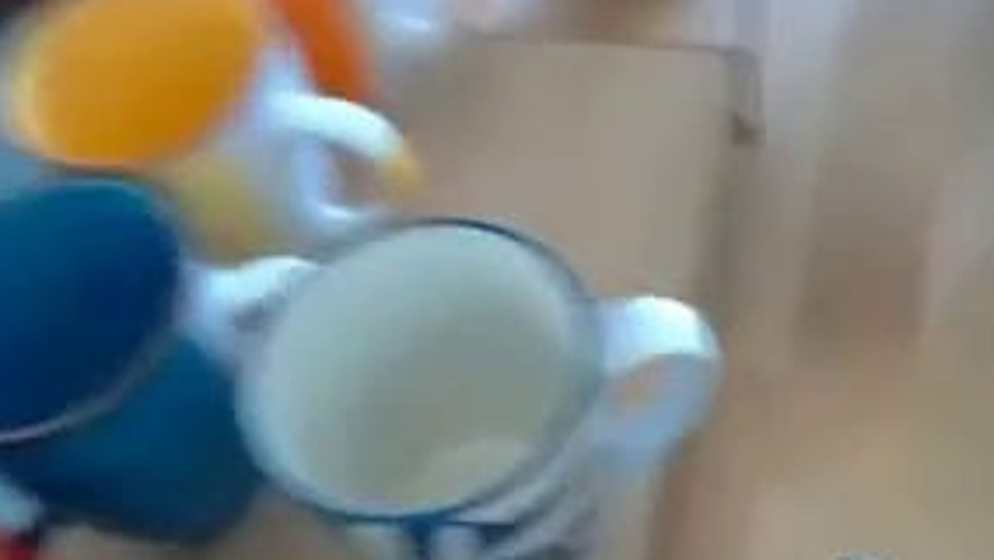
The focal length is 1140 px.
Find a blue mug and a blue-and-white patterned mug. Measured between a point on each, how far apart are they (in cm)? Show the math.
Blue mug: at (47, 362), depth: about 34.2 cm
Blue-and-white patterned mug: at (456, 393), depth: about 28.7 cm
Offset in the image plane: about 13.1 cm
Depth offset = 34.2 - 28.7 = 5.5 cm
Total distance = sqrt(offset in the image plane^2 + depth offset^2) = sqrt(13.1^2 + 5.5^2) = 14.2 cm
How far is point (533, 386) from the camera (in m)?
0.288
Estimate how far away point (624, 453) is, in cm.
28.7
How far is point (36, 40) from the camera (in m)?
0.353
